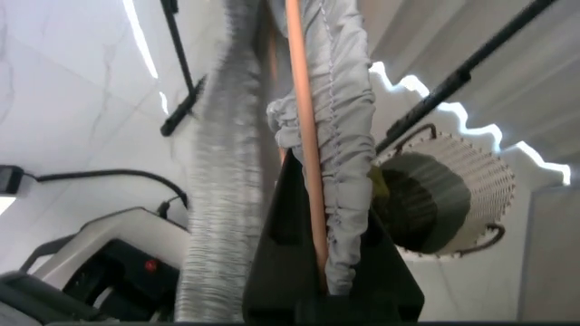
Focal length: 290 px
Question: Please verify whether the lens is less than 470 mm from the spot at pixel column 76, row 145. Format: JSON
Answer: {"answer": false}

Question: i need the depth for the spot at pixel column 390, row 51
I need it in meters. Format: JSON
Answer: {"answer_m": 1.295}

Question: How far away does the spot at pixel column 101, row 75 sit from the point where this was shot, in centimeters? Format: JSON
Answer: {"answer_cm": 122.0}

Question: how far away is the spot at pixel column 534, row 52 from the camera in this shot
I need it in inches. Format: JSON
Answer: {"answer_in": 40.1}

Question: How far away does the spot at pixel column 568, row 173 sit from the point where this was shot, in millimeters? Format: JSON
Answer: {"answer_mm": 1382}

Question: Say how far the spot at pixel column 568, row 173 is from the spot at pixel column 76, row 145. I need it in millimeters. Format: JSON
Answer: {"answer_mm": 2168}

